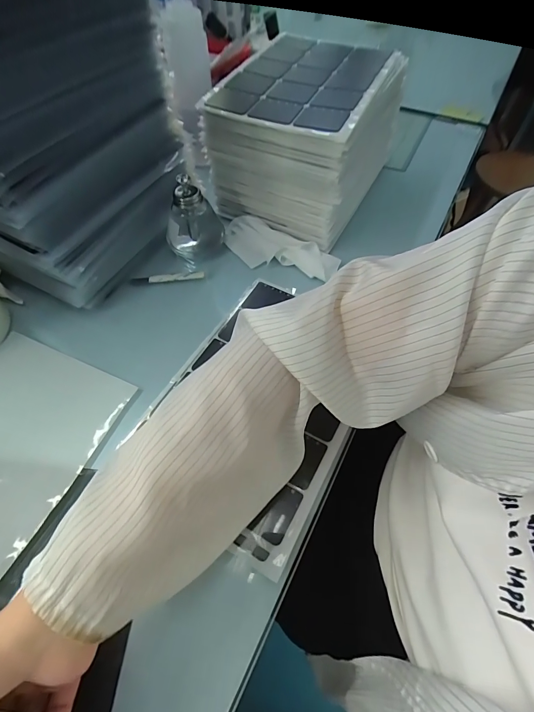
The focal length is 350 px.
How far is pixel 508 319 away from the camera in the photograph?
0.624ft

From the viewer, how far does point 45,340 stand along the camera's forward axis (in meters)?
0.481

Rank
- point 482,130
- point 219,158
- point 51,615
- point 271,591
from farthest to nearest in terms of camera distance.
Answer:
point 482,130 > point 219,158 > point 271,591 > point 51,615

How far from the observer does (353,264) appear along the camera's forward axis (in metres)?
0.239

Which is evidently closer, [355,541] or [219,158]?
[355,541]

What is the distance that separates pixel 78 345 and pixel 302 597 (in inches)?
17.23

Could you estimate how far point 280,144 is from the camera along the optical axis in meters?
0.418

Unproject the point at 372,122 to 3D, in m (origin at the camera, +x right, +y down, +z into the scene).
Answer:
(0.128, -0.285, 0.424)

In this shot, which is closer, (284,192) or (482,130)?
(284,192)

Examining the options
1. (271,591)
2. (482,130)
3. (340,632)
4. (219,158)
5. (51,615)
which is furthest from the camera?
(482,130)

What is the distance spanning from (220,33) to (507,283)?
1.016 meters

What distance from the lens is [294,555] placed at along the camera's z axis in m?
0.300

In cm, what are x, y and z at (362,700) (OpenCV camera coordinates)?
(8.8, 31.6, 31.9)

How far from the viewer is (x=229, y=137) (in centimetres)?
45.0

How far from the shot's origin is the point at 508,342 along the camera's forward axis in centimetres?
19.8

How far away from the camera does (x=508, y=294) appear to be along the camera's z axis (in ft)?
0.614

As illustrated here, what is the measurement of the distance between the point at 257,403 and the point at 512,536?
0.180m

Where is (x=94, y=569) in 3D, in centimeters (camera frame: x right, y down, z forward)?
(-9.6, 11.9, 19.4)

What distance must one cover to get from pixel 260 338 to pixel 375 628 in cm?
37.5

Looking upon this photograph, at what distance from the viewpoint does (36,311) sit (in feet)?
1.555

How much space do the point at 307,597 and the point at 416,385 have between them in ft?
1.104

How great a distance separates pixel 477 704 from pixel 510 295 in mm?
218

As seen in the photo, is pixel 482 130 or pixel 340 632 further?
pixel 482 130
